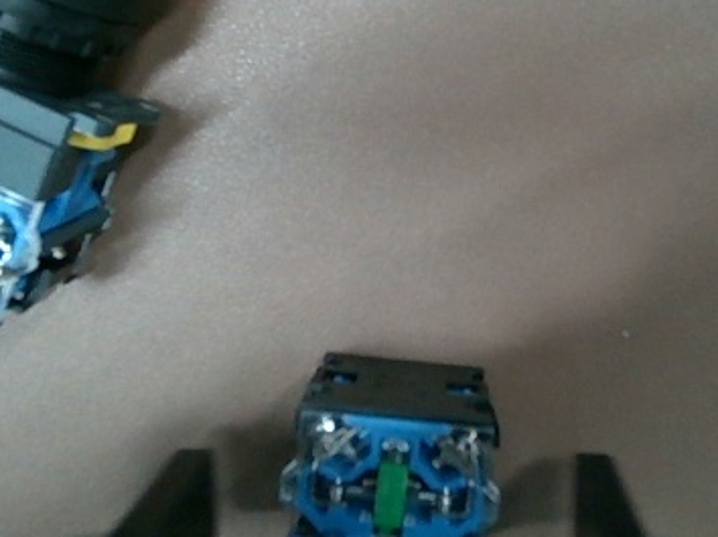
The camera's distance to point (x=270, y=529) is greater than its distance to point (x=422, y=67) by 2.7 cm.
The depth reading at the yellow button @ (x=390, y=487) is 13.4 cm.
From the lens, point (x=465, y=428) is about 13.3 cm away.
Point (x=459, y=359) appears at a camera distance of 15.9 cm.
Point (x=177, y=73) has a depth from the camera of 15.2 cm.
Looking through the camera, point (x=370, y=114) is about 14.9 cm away.
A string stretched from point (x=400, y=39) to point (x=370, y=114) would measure 1.5 cm.
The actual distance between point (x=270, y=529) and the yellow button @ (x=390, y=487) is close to 4.9 cm.
